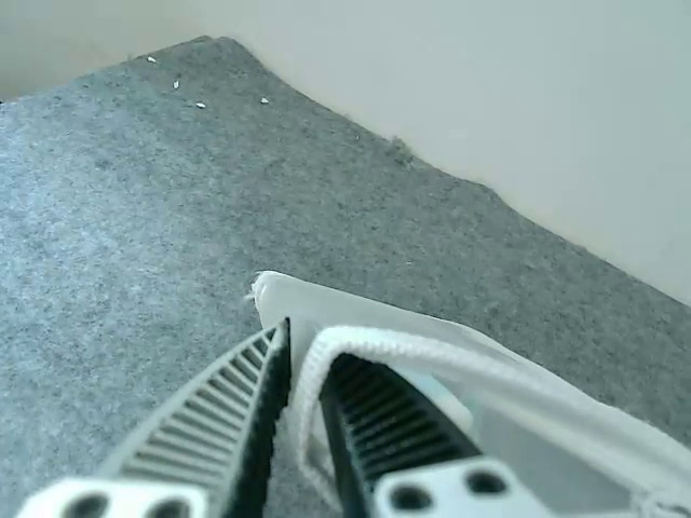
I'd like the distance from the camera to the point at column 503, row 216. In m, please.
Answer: About 0.409 m
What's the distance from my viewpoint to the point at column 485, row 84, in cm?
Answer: About 39.7 cm
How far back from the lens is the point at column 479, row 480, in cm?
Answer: About 7.6 cm
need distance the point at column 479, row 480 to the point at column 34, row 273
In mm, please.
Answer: About 312 mm
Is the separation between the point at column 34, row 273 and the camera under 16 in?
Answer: Yes
